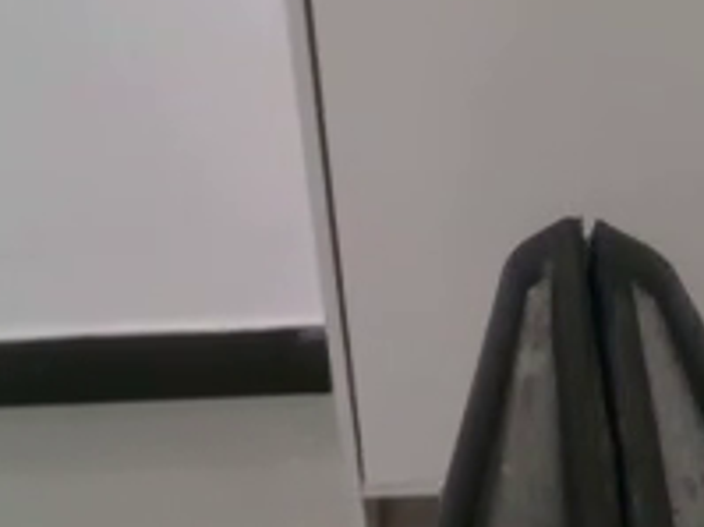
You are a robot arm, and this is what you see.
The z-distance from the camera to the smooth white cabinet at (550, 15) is 643 mm.
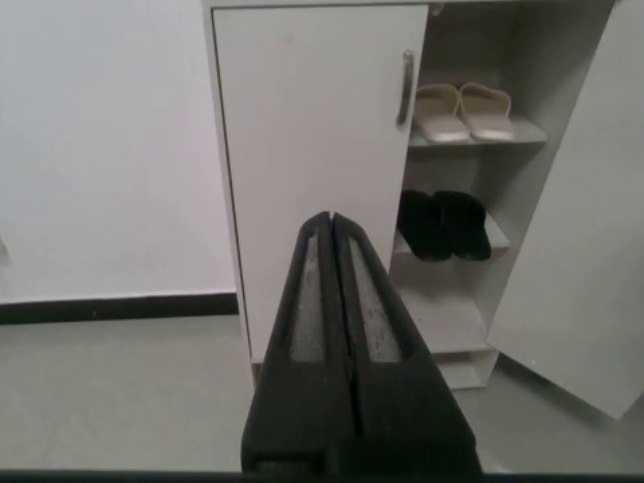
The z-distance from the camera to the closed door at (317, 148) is 658 mm.
